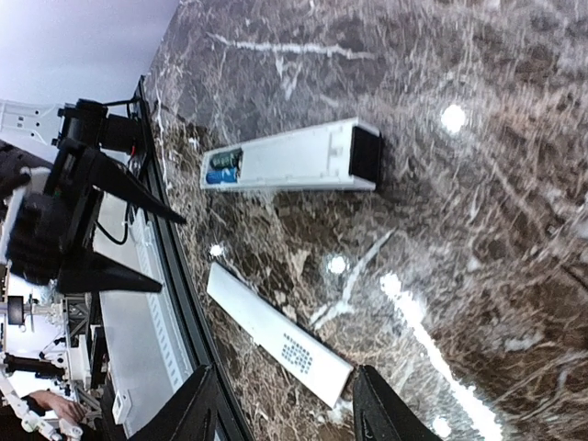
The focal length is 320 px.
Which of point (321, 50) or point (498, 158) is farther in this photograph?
point (321, 50)

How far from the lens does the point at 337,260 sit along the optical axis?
0.163 m

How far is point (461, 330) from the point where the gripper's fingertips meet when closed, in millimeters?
74

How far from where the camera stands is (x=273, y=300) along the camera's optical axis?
19.8cm

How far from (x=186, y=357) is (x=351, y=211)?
233 mm

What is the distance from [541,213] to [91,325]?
947mm

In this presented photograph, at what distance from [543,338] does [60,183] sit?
0.852 ft

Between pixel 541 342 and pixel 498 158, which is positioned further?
pixel 498 158

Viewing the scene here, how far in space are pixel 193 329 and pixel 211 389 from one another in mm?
214

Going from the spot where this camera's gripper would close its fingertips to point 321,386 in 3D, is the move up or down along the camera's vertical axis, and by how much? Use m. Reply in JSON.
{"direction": "down", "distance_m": 0.039}

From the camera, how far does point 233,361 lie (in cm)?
22.7

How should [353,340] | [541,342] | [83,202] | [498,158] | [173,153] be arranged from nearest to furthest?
[541,342] < [498,158] < [353,340] < [83,202] < [173,153]

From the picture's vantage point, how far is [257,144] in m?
0.188

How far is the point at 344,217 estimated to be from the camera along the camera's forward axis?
0.162m

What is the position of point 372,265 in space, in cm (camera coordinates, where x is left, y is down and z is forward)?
(-4.2, 2.1, 14.6)

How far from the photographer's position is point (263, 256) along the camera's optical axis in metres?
0.211

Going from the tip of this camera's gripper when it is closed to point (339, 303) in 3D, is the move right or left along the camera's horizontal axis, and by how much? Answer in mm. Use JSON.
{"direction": "right", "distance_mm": 28}

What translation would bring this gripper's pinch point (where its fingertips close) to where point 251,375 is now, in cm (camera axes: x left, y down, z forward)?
(2.5, 6.0, 11.6)

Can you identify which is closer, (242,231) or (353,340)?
(353,340)

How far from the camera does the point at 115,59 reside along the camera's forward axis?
1.783 feet

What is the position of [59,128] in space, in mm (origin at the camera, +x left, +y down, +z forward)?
(341, -141, 377)

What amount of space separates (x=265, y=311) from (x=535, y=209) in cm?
16.5

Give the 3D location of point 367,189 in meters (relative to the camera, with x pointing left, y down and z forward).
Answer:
(-0.041, -0.016, 0.152)

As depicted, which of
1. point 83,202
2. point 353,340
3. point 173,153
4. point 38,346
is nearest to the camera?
point 353,340

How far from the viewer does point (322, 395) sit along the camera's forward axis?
157 millimetres

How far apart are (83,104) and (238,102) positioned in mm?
313

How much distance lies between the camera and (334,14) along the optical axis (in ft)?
0.583
